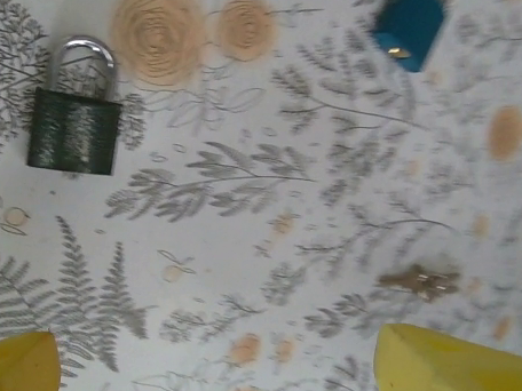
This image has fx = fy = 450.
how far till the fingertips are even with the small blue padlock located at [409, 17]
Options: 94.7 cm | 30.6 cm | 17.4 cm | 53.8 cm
17.4 cm

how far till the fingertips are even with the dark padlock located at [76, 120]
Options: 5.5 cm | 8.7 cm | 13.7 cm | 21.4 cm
8.7 cm

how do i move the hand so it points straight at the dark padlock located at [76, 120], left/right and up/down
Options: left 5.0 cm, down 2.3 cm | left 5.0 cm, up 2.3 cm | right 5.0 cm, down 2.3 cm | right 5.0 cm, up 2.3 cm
left 5.0 cm, up 2.3 cm

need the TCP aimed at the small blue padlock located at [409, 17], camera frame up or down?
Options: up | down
up

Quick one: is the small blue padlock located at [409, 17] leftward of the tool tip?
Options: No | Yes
No

